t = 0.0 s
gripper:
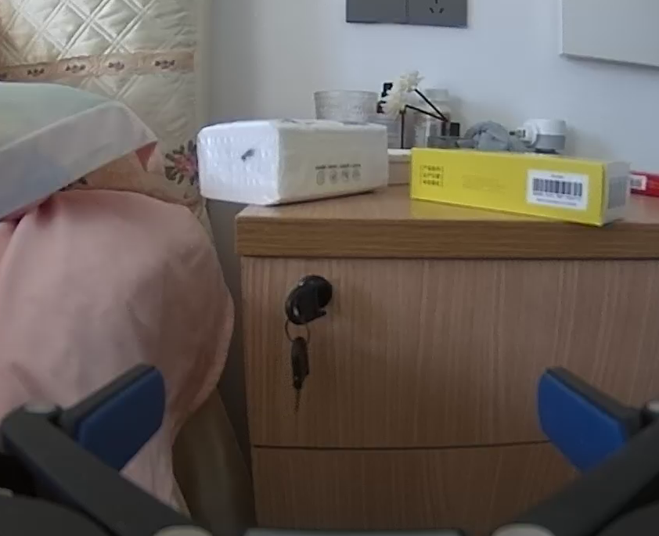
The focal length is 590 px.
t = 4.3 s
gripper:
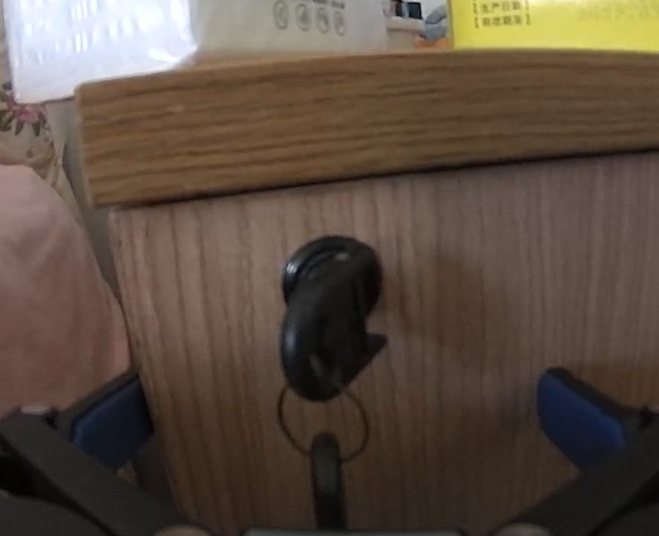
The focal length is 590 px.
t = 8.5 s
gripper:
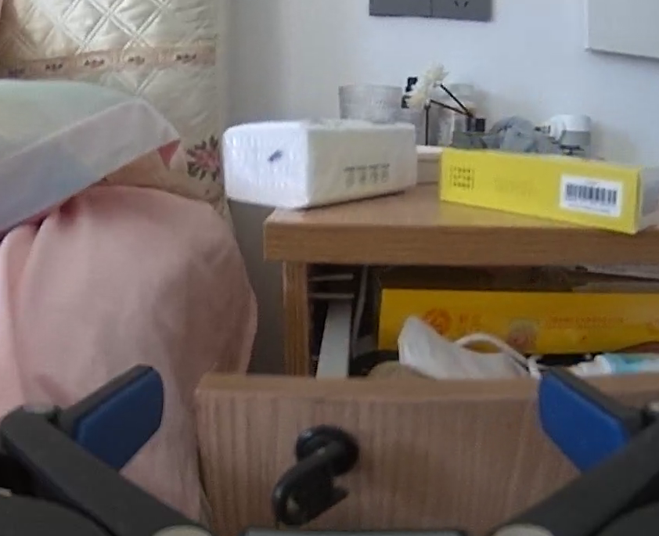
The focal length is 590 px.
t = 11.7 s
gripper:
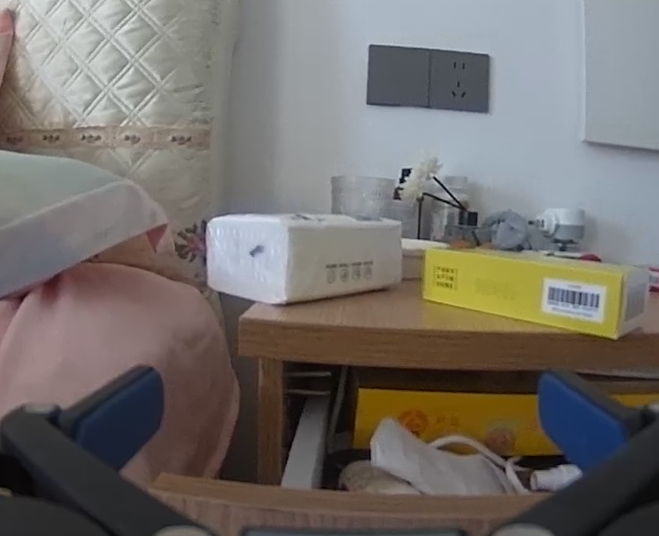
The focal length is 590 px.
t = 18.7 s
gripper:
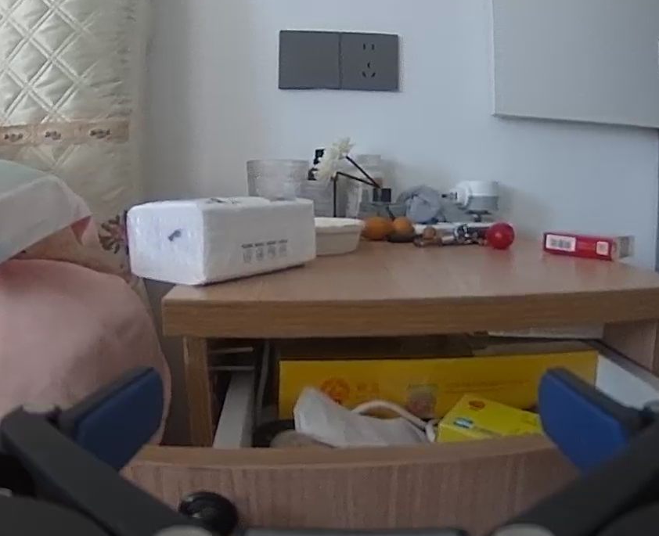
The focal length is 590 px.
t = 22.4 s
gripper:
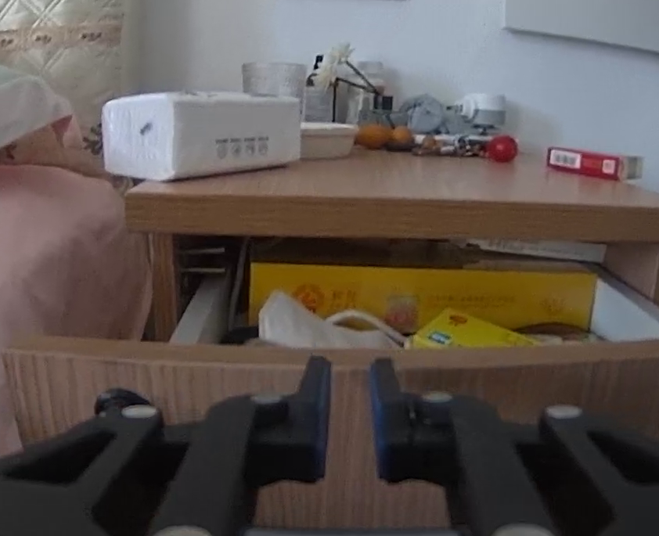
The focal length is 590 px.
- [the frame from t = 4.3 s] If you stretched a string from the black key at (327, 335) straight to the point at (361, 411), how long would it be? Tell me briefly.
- About 4.0 centimetres.
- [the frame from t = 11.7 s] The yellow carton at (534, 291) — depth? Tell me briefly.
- Around 35.9 centimetres.
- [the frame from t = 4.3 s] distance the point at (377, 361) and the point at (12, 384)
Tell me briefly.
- Around 15.7 centimetres.
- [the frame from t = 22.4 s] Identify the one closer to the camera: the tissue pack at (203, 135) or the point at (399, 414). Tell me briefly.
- The nearer one is the point at (399, 414).
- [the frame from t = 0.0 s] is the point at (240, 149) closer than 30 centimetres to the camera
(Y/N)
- N
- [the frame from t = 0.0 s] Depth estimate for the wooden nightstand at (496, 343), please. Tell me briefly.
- Close to 37.7 centimetres.
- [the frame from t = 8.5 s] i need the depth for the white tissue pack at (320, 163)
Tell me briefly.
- 38.3 centimetres.
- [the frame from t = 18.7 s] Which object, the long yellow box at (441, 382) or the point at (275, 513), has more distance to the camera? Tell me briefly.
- The long yellow box at (441, 382) is more distant.
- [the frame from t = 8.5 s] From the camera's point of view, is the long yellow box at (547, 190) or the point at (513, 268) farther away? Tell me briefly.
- The point at (513, 268) is further.
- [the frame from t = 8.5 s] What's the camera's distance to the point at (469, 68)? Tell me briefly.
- That's 74.5 centimetres.
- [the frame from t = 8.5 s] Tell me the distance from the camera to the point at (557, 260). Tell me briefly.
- About 34.5 centimetres.
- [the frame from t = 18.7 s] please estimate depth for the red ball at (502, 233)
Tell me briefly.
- Estimated at 60.8 centimetres.
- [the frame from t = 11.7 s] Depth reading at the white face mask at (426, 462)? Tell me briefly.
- It's about 35.2 centimetres away.
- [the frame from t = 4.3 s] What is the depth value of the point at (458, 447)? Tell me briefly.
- 14.5 centimetres, roughly.
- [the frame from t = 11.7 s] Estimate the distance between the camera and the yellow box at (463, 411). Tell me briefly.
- Somewhere near 39.2 centimetres.
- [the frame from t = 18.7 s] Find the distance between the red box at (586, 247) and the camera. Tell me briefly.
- 53.1 centimetres or so.
